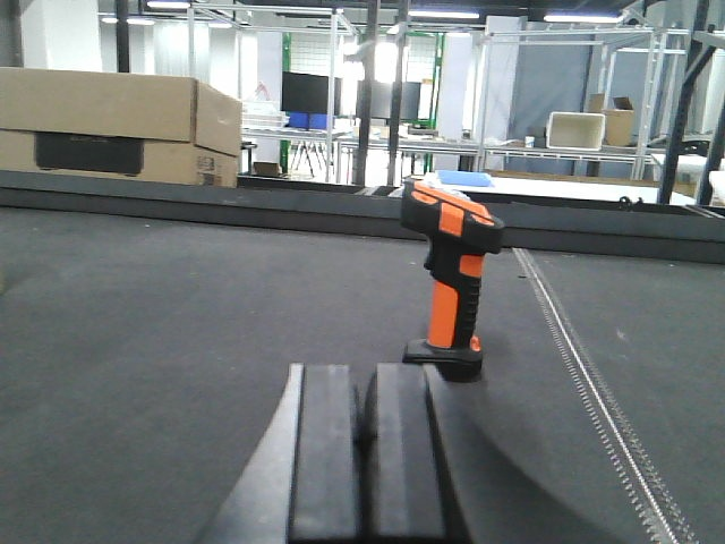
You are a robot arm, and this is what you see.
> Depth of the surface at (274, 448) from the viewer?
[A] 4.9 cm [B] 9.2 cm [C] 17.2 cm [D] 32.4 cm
B
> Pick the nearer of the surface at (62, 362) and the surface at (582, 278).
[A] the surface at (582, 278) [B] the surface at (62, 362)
B
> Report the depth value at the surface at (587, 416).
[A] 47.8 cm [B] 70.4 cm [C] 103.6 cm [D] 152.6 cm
A
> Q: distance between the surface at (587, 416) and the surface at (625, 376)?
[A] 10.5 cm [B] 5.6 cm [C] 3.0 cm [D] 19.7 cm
A
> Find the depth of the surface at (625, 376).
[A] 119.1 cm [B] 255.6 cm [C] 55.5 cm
C
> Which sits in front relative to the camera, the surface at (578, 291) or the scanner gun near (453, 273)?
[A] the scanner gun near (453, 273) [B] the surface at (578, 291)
A
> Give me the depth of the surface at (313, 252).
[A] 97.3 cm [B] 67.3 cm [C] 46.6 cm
A
